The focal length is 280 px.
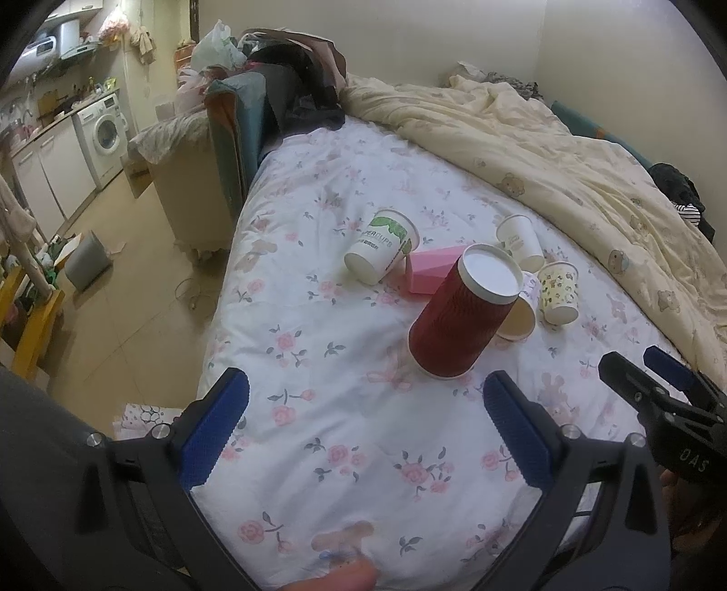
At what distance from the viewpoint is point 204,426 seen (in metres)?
0.070

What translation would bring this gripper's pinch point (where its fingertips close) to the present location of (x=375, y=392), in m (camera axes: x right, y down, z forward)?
(0.011, 0.063, 0.130)

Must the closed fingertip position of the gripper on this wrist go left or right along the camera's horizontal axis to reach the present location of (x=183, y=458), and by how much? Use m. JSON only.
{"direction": "left", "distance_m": 0.051}

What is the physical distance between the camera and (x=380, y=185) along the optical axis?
0.518 m

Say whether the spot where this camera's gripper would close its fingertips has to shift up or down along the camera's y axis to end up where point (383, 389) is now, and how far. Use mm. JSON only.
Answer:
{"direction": "down", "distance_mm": 61}

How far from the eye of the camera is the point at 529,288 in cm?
29.6

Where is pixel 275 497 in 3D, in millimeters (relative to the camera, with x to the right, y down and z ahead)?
(-72, 165, 172)

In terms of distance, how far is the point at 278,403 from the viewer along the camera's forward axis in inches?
9.06

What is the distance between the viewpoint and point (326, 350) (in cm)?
28.2

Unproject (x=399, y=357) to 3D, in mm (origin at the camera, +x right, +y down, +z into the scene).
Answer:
(36, 69, 290)

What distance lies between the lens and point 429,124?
644 mm

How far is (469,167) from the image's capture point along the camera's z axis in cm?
58.8

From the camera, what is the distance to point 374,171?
549mm

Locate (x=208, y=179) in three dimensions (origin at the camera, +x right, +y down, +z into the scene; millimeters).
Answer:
(-446, -319, 659)

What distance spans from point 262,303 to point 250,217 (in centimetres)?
19.1

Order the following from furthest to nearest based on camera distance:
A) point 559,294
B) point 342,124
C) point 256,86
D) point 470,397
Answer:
point 342,124 > point 256,86 > point 559,294 > point 470,397

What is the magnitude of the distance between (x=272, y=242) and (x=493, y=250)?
0.912 feet

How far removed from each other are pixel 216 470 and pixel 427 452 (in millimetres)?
187

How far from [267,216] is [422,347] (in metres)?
0.301

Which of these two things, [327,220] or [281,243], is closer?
[281,243]

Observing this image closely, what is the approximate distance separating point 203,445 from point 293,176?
1.649 ft

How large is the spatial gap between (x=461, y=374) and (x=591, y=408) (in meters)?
0.191

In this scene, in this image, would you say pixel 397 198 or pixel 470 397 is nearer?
pixel 470 397

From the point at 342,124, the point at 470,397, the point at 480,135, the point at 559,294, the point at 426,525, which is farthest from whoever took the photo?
the point at 342,124

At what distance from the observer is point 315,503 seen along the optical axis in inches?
6.98

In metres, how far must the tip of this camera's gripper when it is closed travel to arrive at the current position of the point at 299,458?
0.138

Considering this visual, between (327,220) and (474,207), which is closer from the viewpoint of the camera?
(327,220)
